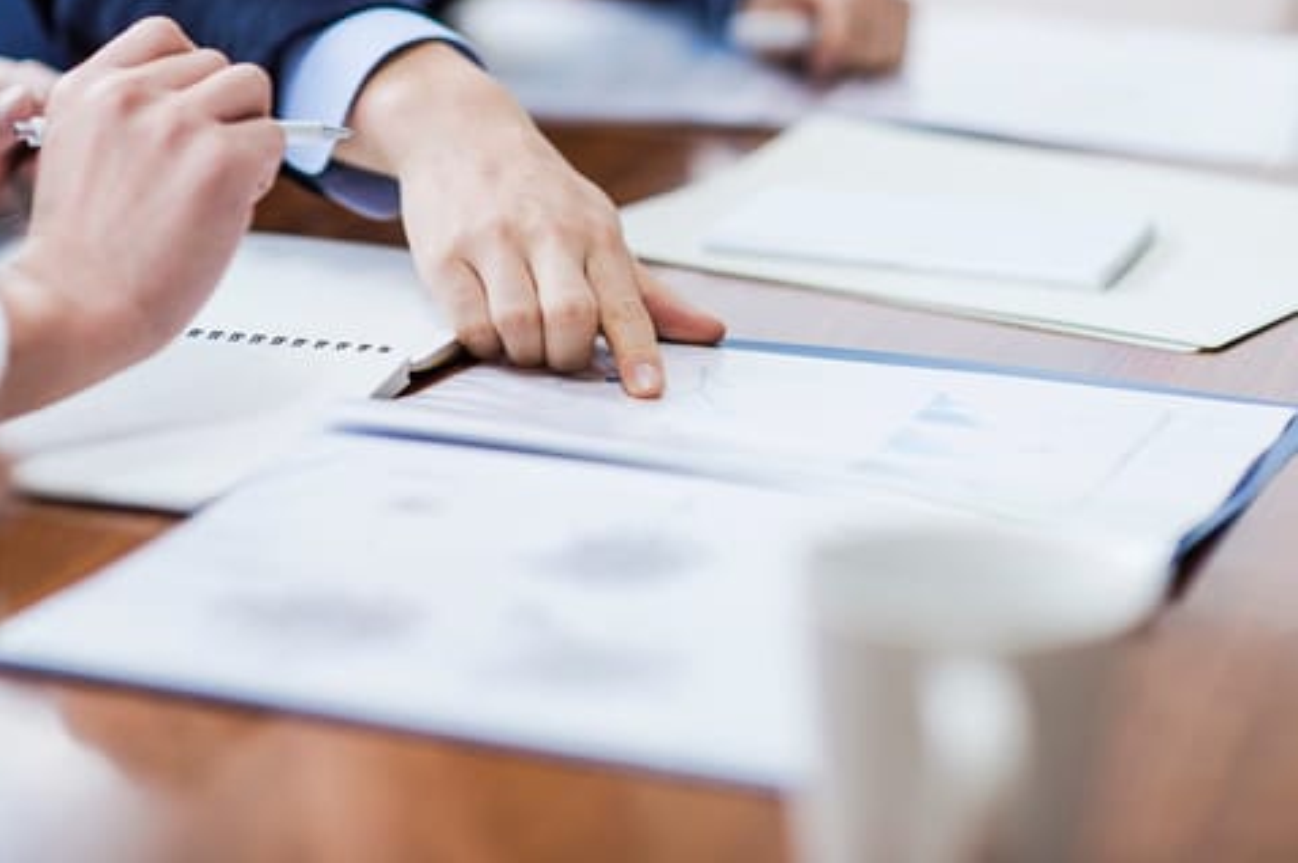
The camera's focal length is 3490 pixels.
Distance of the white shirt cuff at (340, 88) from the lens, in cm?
141.3
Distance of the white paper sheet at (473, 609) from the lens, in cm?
104.3
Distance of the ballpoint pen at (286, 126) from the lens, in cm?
128.7
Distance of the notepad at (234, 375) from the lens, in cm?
125.2
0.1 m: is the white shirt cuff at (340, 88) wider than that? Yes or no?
No.
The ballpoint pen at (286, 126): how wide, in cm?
1.0
